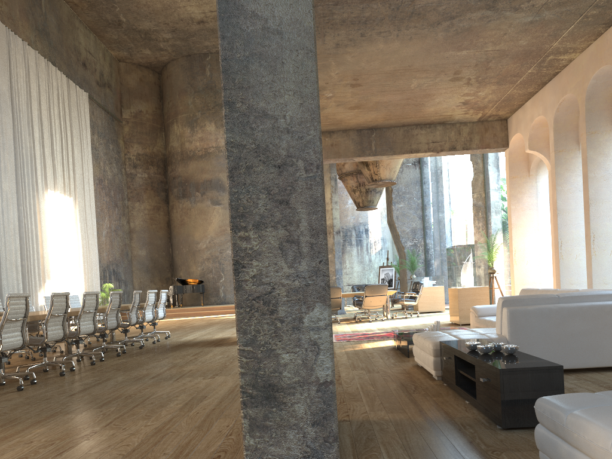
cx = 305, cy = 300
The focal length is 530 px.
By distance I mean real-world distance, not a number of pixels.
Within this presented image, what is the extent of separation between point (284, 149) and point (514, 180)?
8754mm

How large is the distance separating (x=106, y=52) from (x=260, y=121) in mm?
23632

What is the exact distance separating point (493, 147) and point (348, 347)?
5165 millimetres

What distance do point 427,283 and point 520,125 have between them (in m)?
18.9

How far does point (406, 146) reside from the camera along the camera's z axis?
32.7 feet

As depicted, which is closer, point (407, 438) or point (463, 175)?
point (407, 438)

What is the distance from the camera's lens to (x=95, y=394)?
506 centimetres

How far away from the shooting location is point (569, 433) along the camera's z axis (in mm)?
2091

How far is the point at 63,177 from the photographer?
57.7 ft

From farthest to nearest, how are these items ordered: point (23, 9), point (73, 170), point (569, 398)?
point (73, 170)
point (23, 9)
point (569, 398)

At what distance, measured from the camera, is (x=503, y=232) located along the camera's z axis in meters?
27.7

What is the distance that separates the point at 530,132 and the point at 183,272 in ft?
59.4

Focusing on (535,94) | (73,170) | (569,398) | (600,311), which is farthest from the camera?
(73,170)

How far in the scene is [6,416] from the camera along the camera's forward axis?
427 cm

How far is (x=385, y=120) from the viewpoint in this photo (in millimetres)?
9541

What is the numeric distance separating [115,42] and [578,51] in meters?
20.3

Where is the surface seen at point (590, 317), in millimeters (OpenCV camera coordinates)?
(2539, 147, 4682)

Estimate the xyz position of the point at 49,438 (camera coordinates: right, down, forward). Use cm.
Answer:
(-171, 92, 350)

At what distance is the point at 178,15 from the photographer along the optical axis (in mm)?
20111

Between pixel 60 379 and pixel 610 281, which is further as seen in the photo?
pixel 610 281

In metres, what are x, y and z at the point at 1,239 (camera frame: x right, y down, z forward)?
(-8.08, -1.62, 13.93)

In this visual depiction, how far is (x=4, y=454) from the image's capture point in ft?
10.5

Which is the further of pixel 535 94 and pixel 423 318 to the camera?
pixel 423 318
